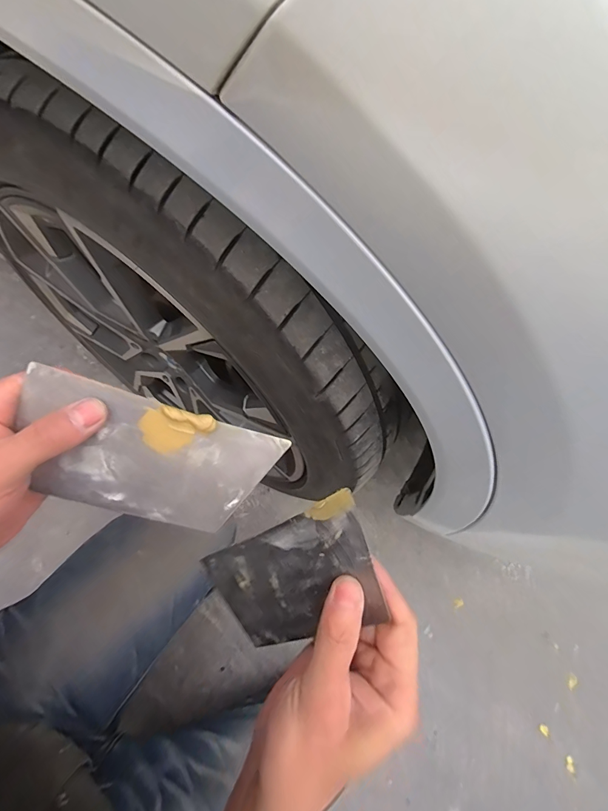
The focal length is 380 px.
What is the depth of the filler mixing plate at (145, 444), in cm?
22.2
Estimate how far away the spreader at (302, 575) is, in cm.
23.1
